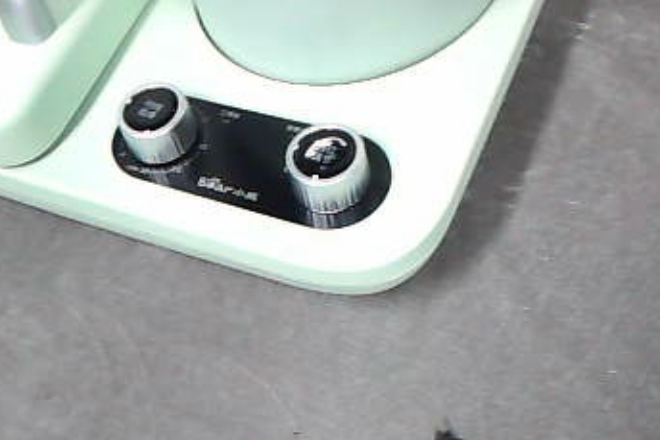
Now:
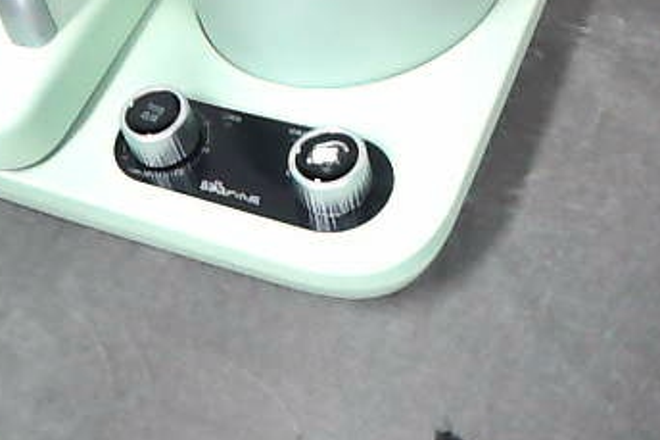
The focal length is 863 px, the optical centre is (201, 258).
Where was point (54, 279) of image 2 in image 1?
[52, 276]
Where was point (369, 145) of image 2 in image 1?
[367, 141]
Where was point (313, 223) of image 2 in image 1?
[311, 220]
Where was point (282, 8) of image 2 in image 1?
[280, 4]
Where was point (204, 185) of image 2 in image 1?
[202, 181]
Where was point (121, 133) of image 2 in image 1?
[119, 130]
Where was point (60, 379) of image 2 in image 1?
[58, 375]
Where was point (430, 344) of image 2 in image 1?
[428, 340]
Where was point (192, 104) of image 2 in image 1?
[190, 101]
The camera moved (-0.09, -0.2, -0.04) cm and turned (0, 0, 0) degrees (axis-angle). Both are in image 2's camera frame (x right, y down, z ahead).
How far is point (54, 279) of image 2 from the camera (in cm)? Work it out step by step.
In image 1: (52, 276)
Lens distortion: small
With the camera's turn undone = (52, 276) rotated by (0, 0, 0) degrees = (52, 276)
Parallax in y = 276 - 279 = -3 px, too small to triangulate
Depth by eye ≈ 45.4 cm
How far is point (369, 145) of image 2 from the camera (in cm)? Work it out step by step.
In image 1: (367, 141)
Lens distortion: small
With the camera's turn undone = (367, 141) rotated by (0, 0, 0) degrees = (367, 141)
Parallax in y = 141 - 145 = -4 px, too small to triangulate
Depth by eye ≈ 37.7 cm
